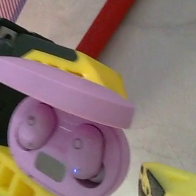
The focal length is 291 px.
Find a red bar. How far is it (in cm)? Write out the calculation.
Pixel: (113, 8)
Edges: (105, 2), (125, 15)
Span in the image = √((125 - 105)² + (15 - 2)²) = 24 px
True span ≈ 3.8 cm
Depth = focal length × true span / span in the image = 291 × 3.8 / 24 = 46.1 cm
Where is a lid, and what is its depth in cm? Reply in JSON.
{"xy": [57, 89], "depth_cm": 9.3}
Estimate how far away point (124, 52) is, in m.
0.461
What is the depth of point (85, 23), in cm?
55.0
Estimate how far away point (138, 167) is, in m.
0.386
